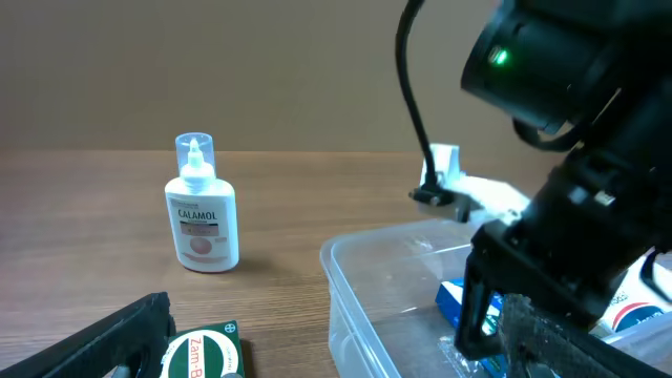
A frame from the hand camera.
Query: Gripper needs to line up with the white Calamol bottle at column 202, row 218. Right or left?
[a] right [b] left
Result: [b]
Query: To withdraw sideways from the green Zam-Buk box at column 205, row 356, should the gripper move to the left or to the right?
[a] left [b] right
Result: [b]
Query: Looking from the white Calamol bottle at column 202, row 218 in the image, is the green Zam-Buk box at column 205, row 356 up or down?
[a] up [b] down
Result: [b]
